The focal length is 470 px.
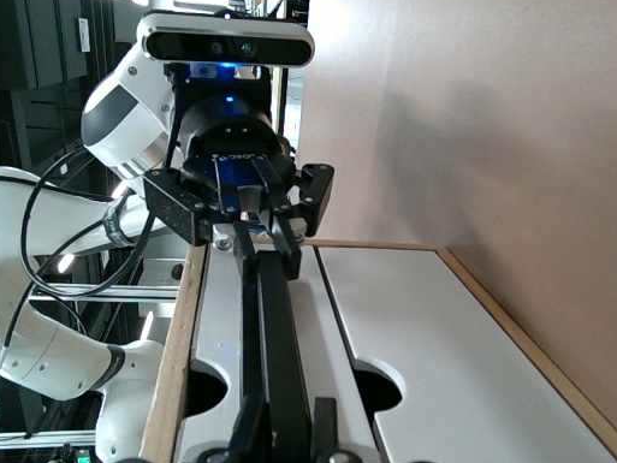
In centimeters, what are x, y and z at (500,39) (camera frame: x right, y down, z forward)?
(13.0, -13.0, 31.5)

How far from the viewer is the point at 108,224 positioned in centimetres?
48.6

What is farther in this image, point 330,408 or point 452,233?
point 452,233

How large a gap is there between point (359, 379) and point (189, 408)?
0.083 metres

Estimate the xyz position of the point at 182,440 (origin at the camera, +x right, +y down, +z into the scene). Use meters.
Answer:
(-0.047, 0.078, 0.169)

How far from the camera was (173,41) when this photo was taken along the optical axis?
285mm

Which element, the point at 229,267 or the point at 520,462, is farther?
the point at 229,267

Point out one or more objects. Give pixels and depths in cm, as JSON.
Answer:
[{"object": "handle", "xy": [379, 389], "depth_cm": 22.5}]

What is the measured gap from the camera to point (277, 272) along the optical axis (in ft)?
0.795

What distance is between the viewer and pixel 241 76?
0.326m

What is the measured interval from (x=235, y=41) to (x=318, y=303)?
0.556 ft

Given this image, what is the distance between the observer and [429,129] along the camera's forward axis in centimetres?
42.7

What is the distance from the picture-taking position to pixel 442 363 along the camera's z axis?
0.228 meters

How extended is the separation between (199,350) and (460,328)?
14.4cm

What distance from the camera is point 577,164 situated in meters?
0.236

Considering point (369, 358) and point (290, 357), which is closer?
point (290, 357)

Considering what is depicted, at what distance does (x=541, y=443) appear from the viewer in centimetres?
18.4

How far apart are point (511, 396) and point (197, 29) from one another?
0.266m
